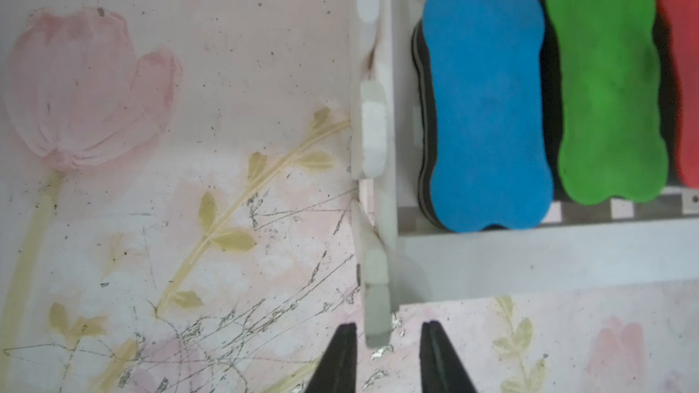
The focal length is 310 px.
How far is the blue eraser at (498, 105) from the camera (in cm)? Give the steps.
Actual size: about 3.7 cm
Edges: (421, 109), (542, 104)
Apparent size = sqrt((542 - 421)^2 + (109 - 104)^2) = 121 px
Distance = focal length * actual size / apparent size = 310 * 3.7 / 121 = 9.5 cm
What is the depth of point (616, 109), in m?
0.096
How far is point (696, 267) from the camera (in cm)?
10.9
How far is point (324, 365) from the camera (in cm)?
7.7
